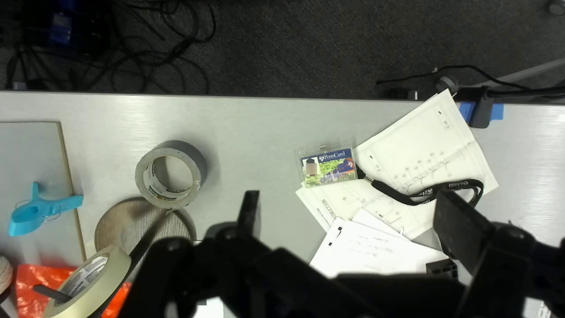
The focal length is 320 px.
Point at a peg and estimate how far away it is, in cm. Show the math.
Pixel: (51, 292)
Endpoints: (34, 285), (68, 300)
Size in the image = sqrt((68 - 34)^2 + (300 - 285)^2) = 37 px
Actual size ≈ 4.2 cm
Depth = focal length * actual size / size in the image = 320 * 4.2 / 37 = 36.3 cm
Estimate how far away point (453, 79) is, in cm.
129.0
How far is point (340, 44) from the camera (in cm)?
124.2
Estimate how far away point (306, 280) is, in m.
0.086
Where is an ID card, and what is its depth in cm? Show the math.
Pixel: (329, 168)
Endpoints: (302, 171), (354, 163)
Size in the image = sqrt((354 - 302)^2 + (171 - 163)^2) = 53 px
Actual size ≈ 8.8 cm
Depth = focal length * actual size / size in the image = 320 * 8.8 / 53 = 53.1 cm
